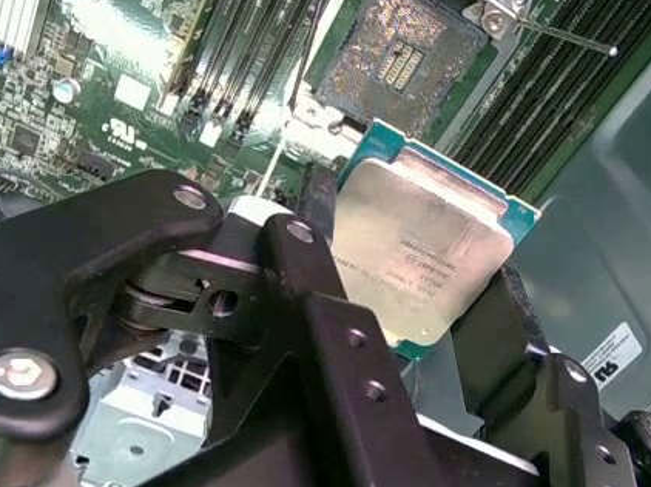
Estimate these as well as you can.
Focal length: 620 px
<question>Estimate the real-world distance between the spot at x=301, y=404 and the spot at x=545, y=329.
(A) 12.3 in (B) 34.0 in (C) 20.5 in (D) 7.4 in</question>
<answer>D</answer>
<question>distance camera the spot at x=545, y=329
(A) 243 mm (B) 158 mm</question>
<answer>A</answer>
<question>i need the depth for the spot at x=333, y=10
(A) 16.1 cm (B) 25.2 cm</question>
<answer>B</answer>
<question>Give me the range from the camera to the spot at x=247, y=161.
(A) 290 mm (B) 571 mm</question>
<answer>A</answer>
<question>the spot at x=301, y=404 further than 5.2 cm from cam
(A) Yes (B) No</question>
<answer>A</answer>
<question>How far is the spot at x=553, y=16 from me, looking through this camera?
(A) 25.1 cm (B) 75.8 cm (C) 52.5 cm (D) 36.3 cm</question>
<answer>A</answer>
